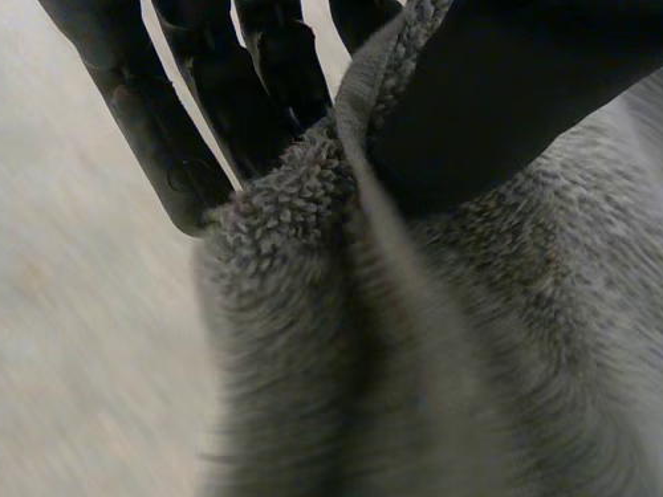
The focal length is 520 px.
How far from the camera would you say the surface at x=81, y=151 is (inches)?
Approximately 23.8 inches.
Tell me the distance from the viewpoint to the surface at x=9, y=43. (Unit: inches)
Approximately 23.4 inches.
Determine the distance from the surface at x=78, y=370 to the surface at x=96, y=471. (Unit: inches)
Approximately 4.3 inches.
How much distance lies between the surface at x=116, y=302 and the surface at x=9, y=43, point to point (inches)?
Approximately 12.8 inches.
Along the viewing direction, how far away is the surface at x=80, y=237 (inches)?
Approximately 23.4 inches.
